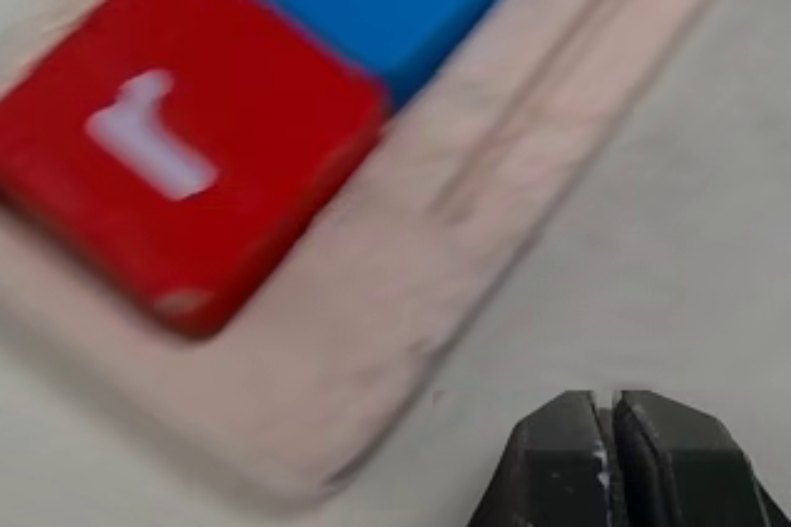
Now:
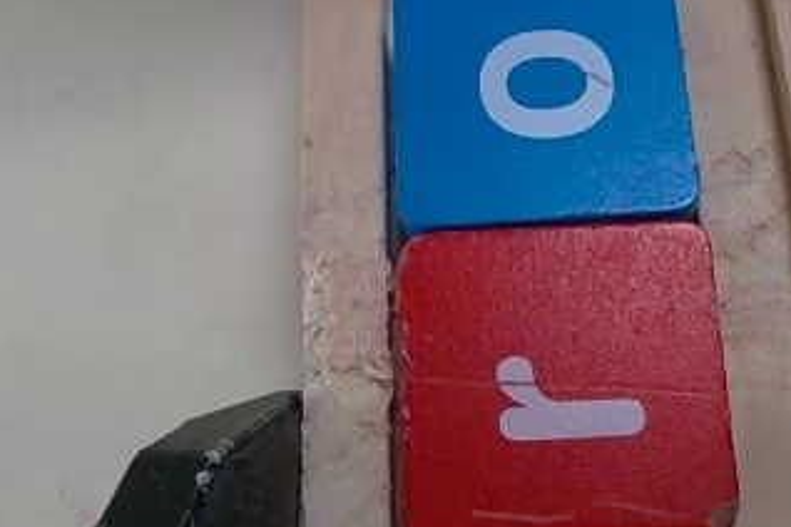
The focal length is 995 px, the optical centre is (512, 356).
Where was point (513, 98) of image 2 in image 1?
moved
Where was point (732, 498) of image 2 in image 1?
moved
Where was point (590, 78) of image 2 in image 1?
moved
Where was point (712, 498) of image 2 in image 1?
moved
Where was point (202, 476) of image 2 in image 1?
on the gripper
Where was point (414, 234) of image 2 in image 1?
moved
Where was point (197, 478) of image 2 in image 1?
on the gripper
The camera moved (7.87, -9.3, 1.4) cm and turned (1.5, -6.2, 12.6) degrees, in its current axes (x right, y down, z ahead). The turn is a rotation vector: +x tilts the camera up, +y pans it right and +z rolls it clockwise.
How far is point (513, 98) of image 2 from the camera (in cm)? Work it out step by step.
Match in image 1: it moved, so can't triangulate
Depth ≈ 10.4 cm
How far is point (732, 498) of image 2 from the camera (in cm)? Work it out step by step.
Match in image 1: it moved, so can't triangulate
Depth ≈ 9.4 cm
